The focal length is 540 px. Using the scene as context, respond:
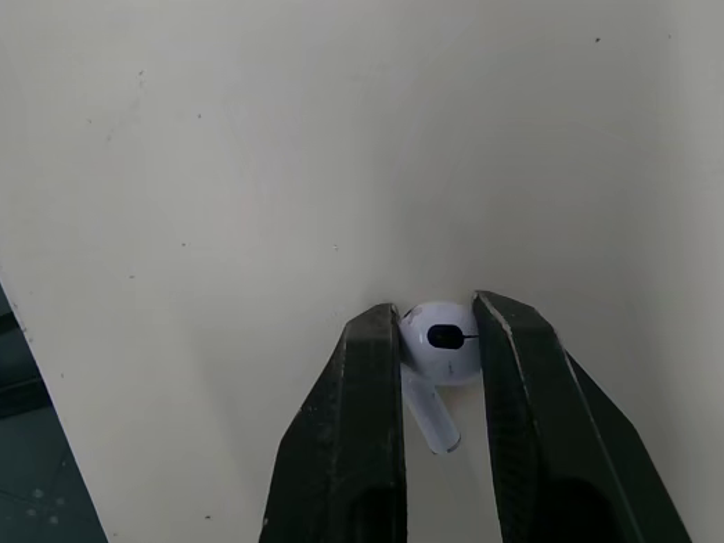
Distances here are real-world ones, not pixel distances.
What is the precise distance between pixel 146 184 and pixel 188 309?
0.03m

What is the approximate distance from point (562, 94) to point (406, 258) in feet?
0.14

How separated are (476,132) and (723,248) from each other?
0.06 m

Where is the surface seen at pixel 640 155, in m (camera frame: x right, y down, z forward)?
(0.055, -0.023, 0.102)

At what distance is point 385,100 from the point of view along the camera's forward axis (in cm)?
10.1

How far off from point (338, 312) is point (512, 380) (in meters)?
0.05

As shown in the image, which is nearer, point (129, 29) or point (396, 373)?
point (396, 373)

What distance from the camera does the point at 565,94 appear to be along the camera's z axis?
100 millimetres

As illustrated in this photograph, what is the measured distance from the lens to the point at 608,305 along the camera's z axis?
4.30 inches

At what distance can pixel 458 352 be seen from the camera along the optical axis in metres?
0.09

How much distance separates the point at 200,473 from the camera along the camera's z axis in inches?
4.76

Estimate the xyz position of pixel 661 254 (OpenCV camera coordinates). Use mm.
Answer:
(61, -4, 106)

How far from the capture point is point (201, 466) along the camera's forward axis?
12.1 centimetres

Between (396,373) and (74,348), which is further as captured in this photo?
(74,348)

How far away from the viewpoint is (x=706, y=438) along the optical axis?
0.378ft

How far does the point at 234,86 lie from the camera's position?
102mm

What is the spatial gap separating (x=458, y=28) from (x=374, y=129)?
0.02m

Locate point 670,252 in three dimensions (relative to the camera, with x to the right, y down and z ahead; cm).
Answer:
(6.3, -0.4, 10.6)

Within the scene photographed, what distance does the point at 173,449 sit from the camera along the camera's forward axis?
0.12 metres

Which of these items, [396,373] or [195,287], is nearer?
[396,373]

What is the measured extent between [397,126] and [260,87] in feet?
0.09
